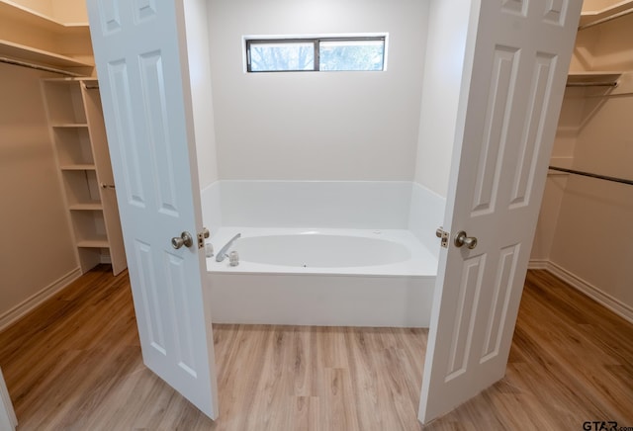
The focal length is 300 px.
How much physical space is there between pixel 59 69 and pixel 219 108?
1211 mm

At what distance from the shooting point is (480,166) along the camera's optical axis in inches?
44.1

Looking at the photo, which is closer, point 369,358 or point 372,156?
point 369,358

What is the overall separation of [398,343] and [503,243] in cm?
102

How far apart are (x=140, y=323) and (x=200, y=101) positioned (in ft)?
5.67

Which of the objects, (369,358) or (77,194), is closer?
(369,358)

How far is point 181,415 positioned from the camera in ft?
4.71

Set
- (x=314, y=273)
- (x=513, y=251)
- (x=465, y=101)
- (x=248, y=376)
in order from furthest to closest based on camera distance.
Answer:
(x=314, y=273)
(x=248, y=376)
(x=513, y=251)
(x=465, y=101)

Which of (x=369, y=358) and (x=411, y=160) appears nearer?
(x=369, y=358)

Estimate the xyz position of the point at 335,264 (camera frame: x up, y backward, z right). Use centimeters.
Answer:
(-48, -289, 19)

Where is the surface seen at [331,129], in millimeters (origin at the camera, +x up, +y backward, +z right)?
(818, -2803, 145)

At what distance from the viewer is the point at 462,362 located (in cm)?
142

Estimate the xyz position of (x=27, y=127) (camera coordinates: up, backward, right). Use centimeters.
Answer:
(66, -221, -216)

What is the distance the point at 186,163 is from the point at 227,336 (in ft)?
4.52

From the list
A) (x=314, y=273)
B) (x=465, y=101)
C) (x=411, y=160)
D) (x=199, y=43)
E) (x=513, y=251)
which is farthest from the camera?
(x=411, y=160)

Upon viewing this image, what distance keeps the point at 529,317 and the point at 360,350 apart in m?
1.35

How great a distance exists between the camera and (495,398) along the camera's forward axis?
5.06 ft

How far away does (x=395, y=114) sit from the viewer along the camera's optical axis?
274cm

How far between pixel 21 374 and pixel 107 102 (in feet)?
5.31

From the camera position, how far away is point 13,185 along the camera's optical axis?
6.91 ft

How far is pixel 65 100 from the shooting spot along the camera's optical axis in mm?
2564

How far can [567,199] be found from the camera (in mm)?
2725

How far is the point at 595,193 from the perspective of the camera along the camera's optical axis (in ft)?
7.99
